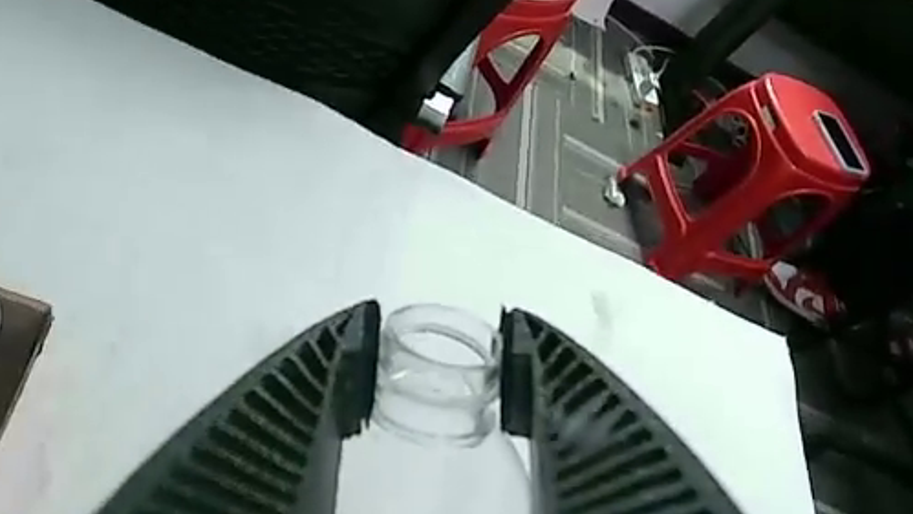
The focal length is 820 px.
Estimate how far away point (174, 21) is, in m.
0.675
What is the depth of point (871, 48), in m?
2.063
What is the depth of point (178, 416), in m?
0.407
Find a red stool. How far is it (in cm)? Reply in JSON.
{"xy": [802, 152], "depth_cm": 141.6}
